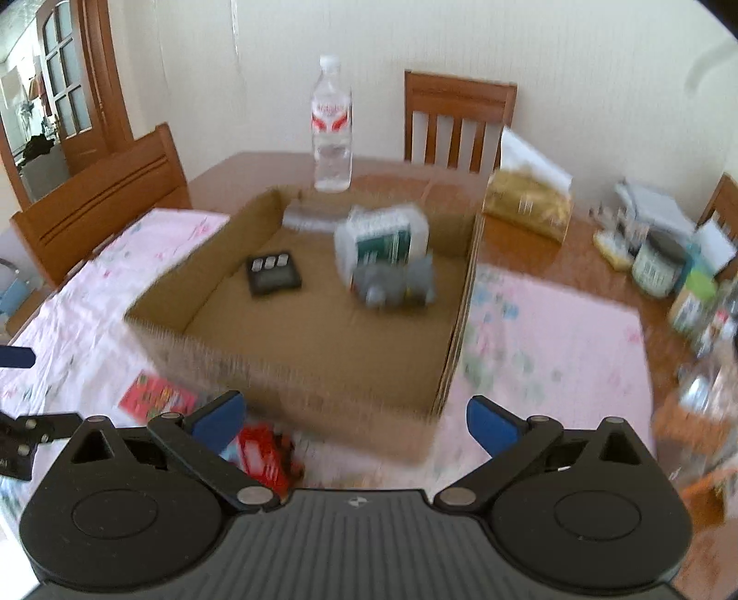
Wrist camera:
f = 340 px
To fit around the grey toy, the fingers should spread 3.5 centimeters.
At full length, the grey toy measures close to 7.0 centimeters.
The camera's distance to the red packet at pixel (150, 396) comes out to 25.8 centimeters.
Seen from the camera, the white bottle at pixel (331, 115) lies at a depth of 43.6 centimeters.
